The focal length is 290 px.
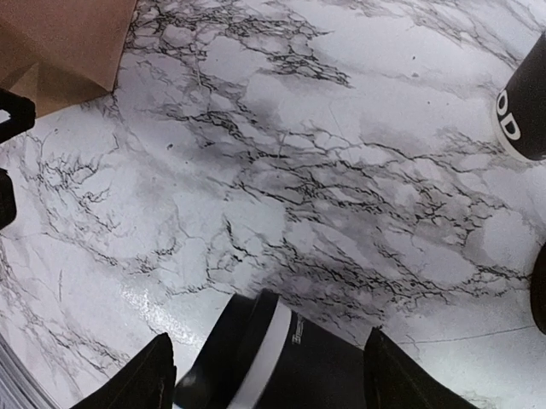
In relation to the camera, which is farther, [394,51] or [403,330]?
[394,51]

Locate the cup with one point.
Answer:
[299,358]

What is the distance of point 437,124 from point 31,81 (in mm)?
340

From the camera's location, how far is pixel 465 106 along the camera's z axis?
0.614ft

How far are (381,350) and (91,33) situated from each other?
0.971ft

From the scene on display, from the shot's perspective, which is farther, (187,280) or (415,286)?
(187,280)

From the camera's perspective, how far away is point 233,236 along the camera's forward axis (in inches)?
7.71

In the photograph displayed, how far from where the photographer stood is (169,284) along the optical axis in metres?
0.196

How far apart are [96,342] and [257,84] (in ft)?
0.807

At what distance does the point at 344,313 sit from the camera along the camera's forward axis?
17.7cm

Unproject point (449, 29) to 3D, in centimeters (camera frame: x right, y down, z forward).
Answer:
(16.7, -15.7, 20.0)

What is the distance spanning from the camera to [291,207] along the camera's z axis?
0.194m

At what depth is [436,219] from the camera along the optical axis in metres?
0.178

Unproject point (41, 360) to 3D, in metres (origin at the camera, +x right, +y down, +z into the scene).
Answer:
(-0.221, 0.156, 0.201)

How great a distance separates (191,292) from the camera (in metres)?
0.193

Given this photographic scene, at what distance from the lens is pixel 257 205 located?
197 mm
